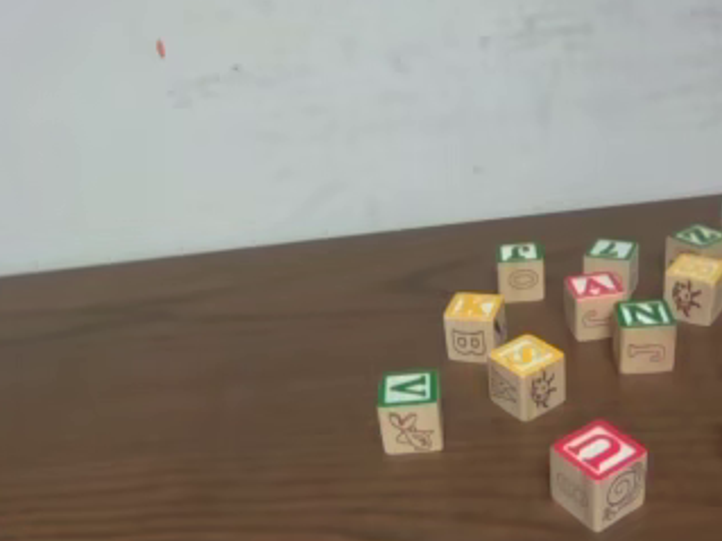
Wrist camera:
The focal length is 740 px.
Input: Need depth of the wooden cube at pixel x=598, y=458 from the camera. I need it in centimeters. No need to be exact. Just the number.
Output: 31
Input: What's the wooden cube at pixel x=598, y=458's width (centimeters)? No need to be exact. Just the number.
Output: 5
